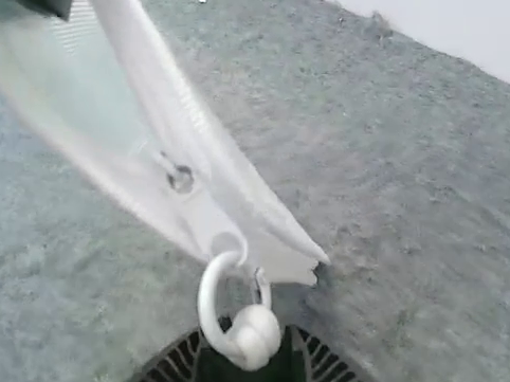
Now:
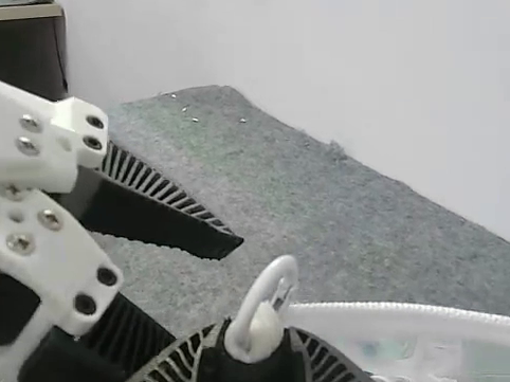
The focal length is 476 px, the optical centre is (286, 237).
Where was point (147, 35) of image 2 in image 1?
out of view
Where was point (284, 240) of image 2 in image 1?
[320, 149]
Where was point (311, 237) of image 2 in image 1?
[354, 142]
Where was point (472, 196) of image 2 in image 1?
out of view
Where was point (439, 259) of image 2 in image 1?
out of view
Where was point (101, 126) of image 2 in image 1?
out of view
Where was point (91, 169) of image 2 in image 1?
out of view
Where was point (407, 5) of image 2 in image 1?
out of view
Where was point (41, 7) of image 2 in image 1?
out of view
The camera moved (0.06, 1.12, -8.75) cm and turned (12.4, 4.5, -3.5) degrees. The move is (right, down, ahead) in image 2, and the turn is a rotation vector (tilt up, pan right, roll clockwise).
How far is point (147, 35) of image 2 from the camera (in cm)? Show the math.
Same point in image 1: out of view, so can't triangulate
Depth ≈ 94.7 cm
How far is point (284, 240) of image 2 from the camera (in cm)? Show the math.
Same point in image 1: (320, 149)
Lens distortion: small
Without the rotation = (320, 149) rotated by (-12.4, -4.5, 3.5) degrees = (284, 254)
Shift in y = 254 - 240 = 14 px
Pixels from centre = 254 - 237 = 17 px
Depth = (focal length * move down - pixels from centre * move ahead) / shift = (476 * 1.12 - 17 * (-8.75)) / 14 = (533.12 - (-148.75)) / 14 = 681.87 / 14 = 48.7 cm
